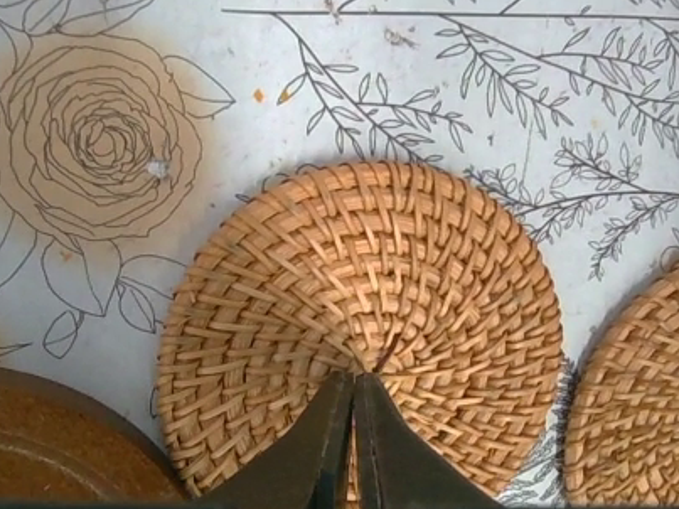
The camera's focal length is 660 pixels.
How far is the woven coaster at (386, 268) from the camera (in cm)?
15.9
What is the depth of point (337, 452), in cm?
10.1
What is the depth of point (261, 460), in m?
0.094
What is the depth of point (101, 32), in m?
0.127
